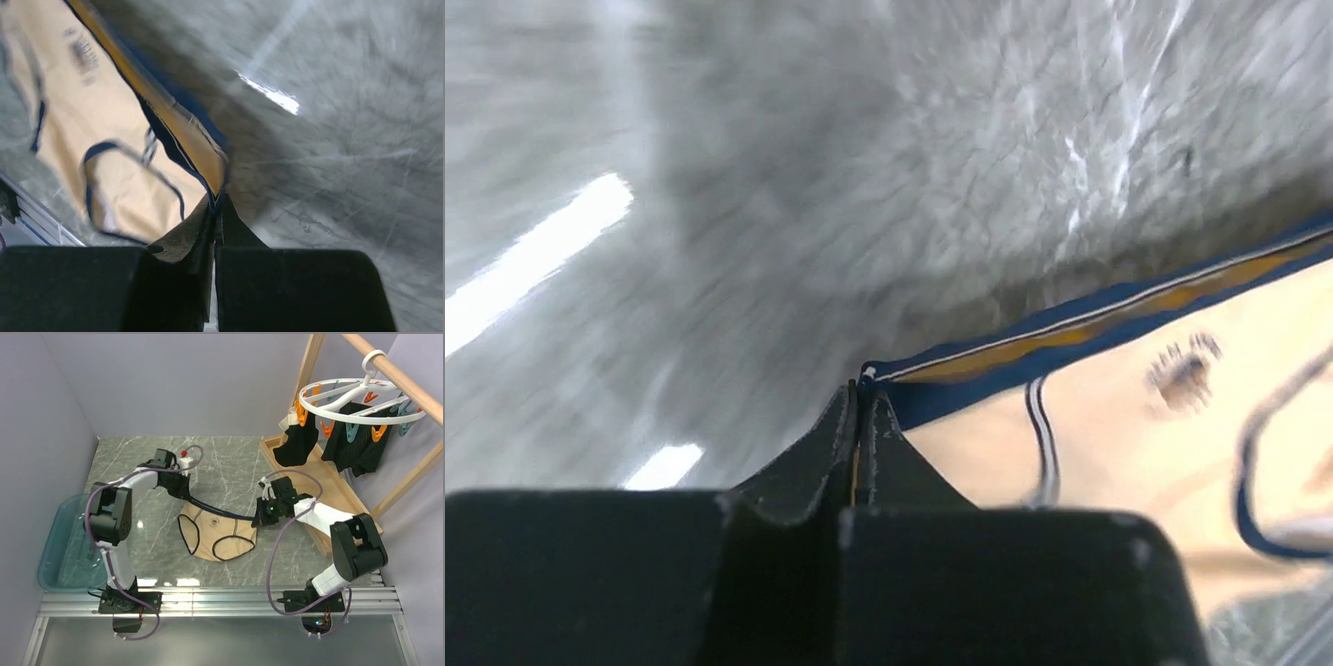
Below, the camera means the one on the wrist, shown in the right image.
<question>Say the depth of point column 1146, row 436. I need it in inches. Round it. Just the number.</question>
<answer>9</answer>
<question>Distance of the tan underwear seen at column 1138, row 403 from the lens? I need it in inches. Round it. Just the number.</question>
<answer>8</answer>
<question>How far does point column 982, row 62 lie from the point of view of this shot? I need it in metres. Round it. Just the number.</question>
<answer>0.16</answer>
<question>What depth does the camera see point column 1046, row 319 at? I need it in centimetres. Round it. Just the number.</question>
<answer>19</answer>
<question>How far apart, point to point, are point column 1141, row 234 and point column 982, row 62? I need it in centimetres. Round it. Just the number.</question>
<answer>9</answer>
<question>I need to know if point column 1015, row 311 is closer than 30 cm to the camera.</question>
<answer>Yes</answer>
